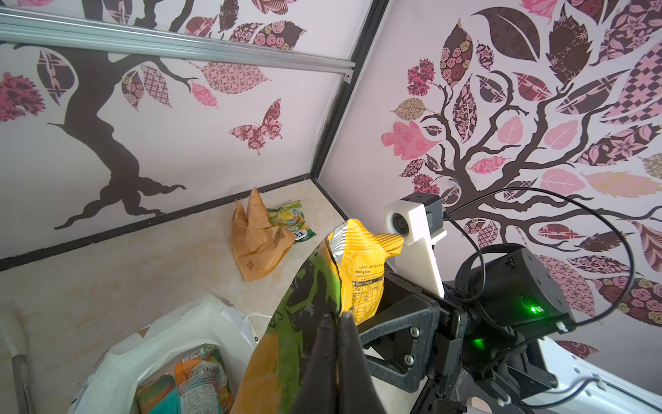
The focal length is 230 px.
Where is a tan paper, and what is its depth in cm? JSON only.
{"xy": [260, 242], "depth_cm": 61.9}
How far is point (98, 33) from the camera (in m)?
0.340
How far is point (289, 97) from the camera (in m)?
0.701
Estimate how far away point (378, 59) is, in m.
0.704
